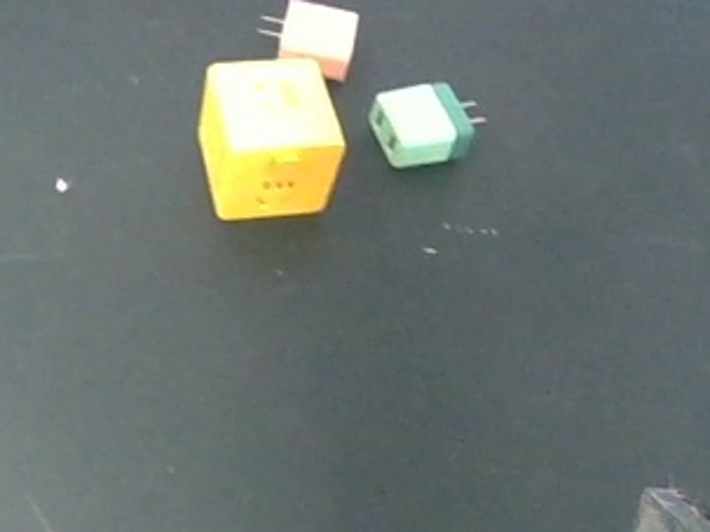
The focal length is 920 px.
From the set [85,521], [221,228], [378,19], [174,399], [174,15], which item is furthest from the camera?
[378,19]

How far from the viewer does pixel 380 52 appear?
588 millimetres

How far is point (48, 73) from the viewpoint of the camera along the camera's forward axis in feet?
1.692

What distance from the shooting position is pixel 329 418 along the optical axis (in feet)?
1.439

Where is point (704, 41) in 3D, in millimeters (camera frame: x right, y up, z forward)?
(234, 154, 665)

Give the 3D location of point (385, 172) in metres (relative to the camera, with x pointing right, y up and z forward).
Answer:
(0.016, 0.054, 0.532)

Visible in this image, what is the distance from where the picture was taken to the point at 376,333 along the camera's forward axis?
471 millimetres

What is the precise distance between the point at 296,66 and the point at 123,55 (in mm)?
126

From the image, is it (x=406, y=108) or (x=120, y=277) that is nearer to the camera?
(x=120, y=277)

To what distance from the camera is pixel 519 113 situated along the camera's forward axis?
0.584 metres

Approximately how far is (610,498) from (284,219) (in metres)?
0.207

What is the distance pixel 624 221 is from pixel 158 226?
265 mm

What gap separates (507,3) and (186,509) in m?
0.415

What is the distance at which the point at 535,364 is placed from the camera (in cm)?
48.4

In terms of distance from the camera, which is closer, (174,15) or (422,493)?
(422,493)

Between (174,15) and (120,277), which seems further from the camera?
(174,15)

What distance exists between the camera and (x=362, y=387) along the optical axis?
453mm

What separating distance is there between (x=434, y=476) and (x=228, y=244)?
0.505ft

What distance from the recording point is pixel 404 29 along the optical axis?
1.983 ft

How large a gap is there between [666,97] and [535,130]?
0.336ft

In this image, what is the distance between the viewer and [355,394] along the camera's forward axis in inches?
17.68

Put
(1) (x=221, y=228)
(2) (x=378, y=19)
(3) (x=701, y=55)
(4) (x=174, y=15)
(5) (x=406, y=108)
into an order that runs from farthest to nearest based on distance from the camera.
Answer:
1. (3) (x=701, y=55)
2. (2) (x=378, y=19)
3. (4) (x=174, y=15)
4. (5) (x=406, y=108)
5. (1) (x=221, y=228)

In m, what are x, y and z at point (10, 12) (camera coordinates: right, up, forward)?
(-0.212, 0.157, 0.535)
